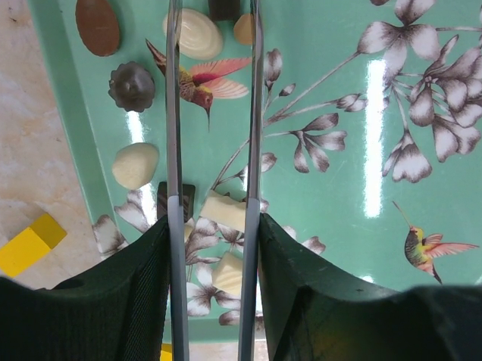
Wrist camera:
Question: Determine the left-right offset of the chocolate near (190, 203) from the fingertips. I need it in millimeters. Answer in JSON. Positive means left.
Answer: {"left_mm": 18}

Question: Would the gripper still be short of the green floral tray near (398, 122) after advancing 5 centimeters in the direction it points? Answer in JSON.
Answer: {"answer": true}

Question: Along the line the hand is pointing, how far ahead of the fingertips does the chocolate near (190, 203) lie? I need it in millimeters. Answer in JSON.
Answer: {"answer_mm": 59}

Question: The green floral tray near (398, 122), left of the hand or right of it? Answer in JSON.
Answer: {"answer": "right"}

